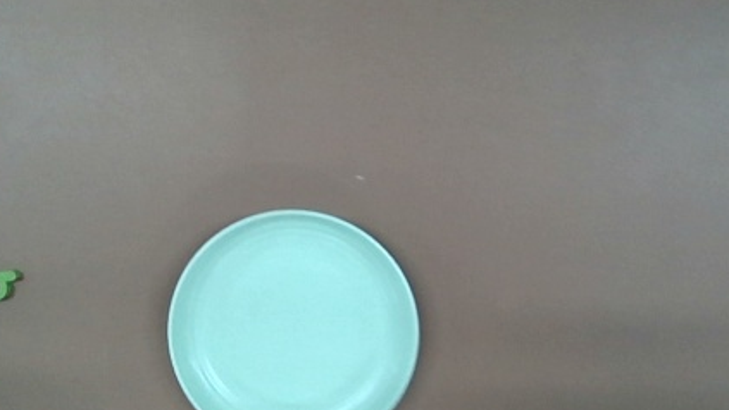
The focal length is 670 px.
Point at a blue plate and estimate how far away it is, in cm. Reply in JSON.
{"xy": [292, 319], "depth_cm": 54.7}
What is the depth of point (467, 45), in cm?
52.6
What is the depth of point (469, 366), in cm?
55.4
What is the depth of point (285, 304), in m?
0.546
